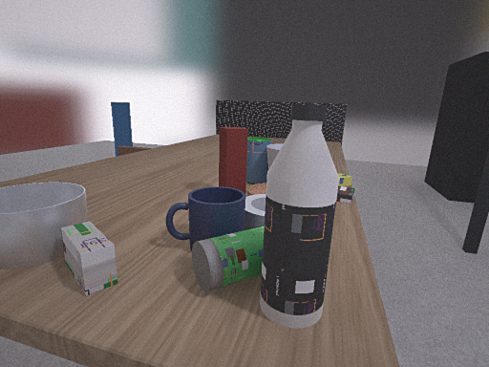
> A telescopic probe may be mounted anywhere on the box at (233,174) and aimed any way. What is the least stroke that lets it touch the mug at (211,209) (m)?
0.152
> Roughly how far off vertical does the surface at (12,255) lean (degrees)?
13
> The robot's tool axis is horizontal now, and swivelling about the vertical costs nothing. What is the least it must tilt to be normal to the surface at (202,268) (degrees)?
0
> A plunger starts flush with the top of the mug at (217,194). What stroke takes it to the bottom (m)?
0.076
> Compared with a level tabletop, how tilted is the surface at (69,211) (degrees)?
89
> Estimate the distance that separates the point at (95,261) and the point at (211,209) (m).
0.142
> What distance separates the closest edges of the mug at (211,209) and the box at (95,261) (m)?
0.081
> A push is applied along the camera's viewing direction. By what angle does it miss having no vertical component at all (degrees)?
15
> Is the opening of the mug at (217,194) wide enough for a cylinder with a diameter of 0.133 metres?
nope
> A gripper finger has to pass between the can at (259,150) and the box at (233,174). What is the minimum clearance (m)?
0.098
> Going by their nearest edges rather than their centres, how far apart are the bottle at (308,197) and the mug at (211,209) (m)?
0.083
